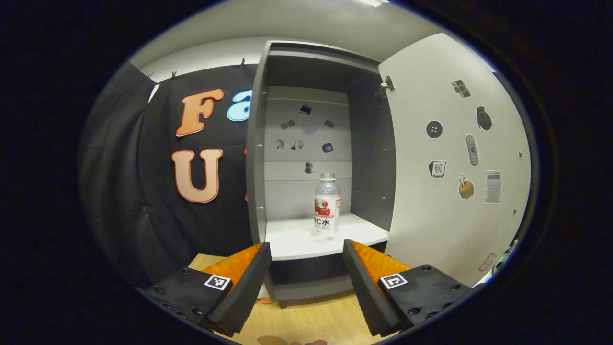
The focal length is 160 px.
The nearer to the camera, of the spot at (426,183) and the white shelf near (292,239), is the spot at (426,183).
In terms of distance to the camera, between the spot at (245,67) and the spot at (267,188) the larger belongs to the spot at (245,67).
Looking through the camera, the spot at (284,228) is about 470 millimeters away.
The distance between the lens and the spot at (289,270) is 459 millimeters.
Going straight from the white shelf near (292,239) to the spot at (270,212) covers 209 millimeters.
